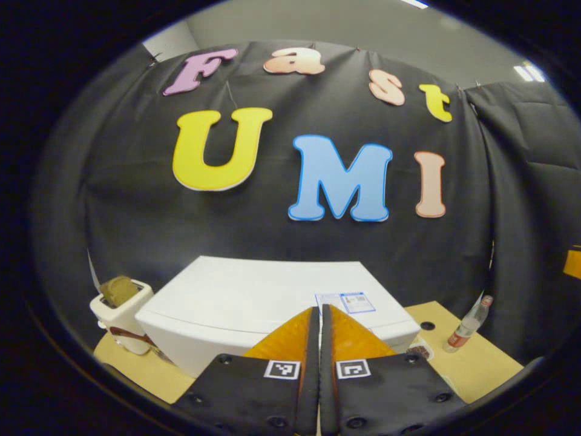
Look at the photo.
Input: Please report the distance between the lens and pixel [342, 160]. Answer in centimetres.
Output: The estimated depth of pixel [342, 160] from the camera is 60.0 centimetres.
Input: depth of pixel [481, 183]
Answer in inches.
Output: Measured from the camera, pixel [481, 183] is 22.4 inches away.
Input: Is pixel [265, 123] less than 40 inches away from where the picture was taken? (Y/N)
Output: Y
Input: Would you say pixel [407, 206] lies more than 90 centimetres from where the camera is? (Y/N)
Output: N
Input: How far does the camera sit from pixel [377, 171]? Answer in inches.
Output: The camera is separated from pixel [377, 171] by 23.9 inches.
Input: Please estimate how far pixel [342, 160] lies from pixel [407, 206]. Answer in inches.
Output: The direct distance between pixel [342, 160] and pixel [407, 206] works out to 12.5 inches.
